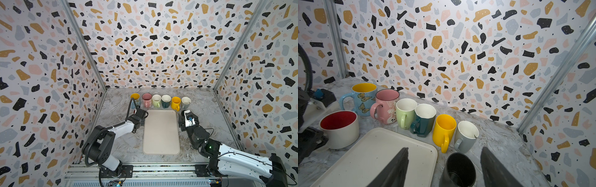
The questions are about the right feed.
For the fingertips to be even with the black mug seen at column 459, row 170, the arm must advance 0.125 m.
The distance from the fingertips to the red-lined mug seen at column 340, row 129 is 0.364 m.
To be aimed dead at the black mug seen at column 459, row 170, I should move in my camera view down.
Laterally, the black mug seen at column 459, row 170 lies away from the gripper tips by 0.047 m right.
